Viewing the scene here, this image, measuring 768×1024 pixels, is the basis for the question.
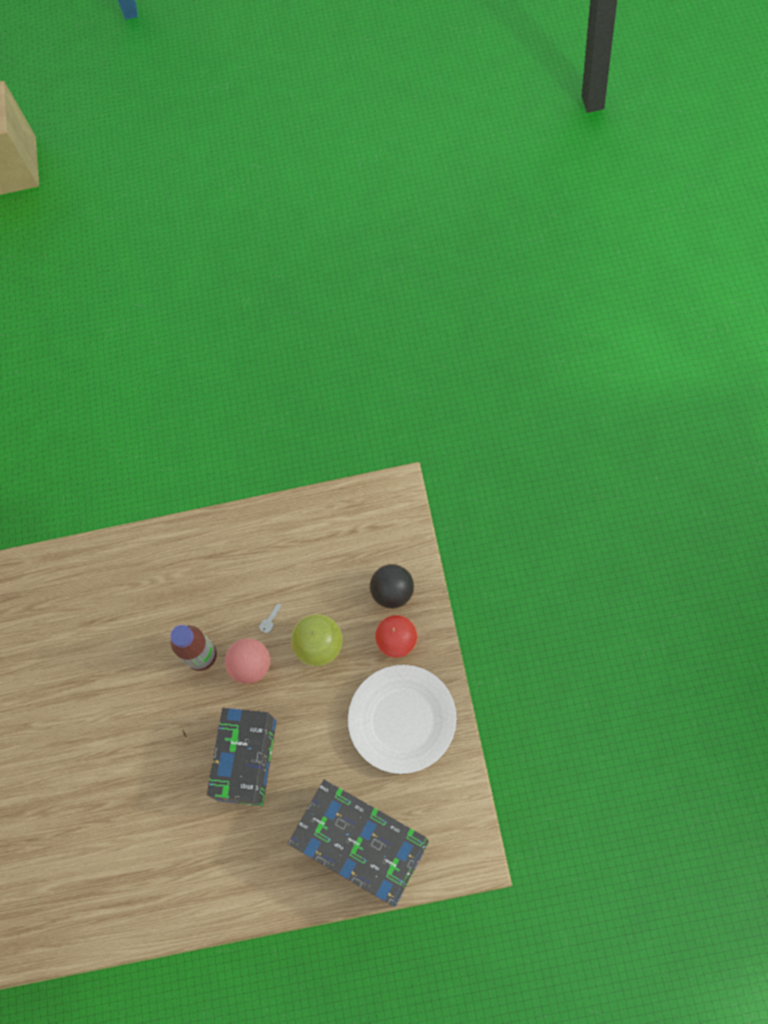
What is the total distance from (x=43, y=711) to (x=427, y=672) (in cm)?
58.8

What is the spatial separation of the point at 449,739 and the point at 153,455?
1.274 meters

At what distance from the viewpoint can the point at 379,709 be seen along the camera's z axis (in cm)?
158.7

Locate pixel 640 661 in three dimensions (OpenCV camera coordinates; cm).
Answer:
(53.3, 31.1, 224.6)

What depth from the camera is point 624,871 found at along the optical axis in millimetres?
2094

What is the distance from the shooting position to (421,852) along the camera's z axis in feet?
4.850

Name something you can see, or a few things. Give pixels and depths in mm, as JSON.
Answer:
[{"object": "box", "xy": [242, 757], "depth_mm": 1521}, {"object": "plate", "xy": [402, 719], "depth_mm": 1578}]

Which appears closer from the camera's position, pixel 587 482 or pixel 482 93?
pixel 587 482

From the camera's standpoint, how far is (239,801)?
1528 mm

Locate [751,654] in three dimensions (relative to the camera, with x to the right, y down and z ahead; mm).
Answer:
(758, 294, 2228)

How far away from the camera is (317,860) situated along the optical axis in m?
1.454

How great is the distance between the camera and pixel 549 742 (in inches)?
86.68

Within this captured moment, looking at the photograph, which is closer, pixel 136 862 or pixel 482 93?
pixel 136 862

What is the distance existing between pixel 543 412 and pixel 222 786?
1.298 m

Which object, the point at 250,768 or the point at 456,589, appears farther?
the point at 456,589

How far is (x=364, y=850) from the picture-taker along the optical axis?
57.18 inches

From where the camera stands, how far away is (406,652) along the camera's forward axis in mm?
1584

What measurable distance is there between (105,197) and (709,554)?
70.44 inches
